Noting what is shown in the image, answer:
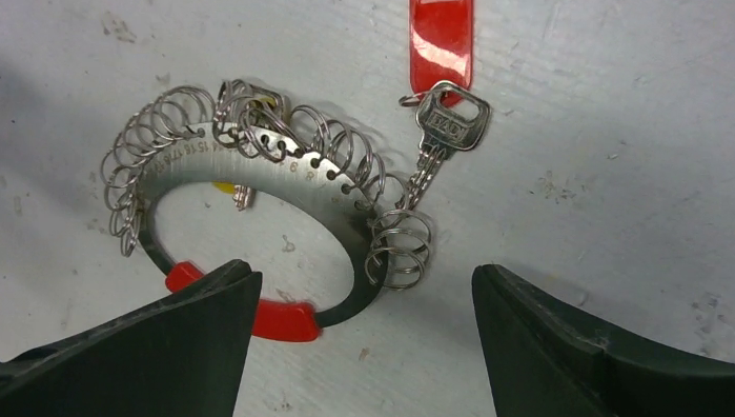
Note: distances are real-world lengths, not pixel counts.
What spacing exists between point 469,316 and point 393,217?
0.158ft

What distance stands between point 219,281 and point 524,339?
0.077 meters

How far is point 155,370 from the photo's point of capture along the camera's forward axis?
82mm

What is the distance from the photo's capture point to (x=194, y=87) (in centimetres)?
20.3

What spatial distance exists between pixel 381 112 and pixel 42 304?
23.3 centimetres

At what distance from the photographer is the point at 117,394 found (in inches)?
2.76

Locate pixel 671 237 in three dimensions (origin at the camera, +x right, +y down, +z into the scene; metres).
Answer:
(0.100, 0.010, 0.148)

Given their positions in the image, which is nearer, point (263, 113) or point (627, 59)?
point (627, 59)

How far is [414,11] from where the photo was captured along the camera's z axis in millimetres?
163

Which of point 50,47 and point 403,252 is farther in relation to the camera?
point 50,47

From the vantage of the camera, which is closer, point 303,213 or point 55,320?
point 303,213

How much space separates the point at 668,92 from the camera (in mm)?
142

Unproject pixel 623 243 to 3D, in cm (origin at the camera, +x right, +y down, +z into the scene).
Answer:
(8.7, 1.2, 15.4)

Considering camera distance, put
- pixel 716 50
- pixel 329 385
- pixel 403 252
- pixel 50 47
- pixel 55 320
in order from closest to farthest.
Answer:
pixel 716 50 → pixel 403 252 → pixel 329 385 → pixel 50 47 → pixel 55 320

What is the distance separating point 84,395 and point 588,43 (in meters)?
0.161

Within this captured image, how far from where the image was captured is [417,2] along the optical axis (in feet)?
0.534

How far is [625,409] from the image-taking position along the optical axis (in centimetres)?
6.3

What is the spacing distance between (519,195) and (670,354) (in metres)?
0.095

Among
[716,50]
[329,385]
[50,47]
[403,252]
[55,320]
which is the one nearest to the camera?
[716,50]

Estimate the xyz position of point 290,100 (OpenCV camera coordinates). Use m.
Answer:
(-0.031, -0.044, 0.188)

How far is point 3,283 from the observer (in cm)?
27.4

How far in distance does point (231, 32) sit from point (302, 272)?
106 millimetres

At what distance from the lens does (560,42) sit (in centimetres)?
15.1
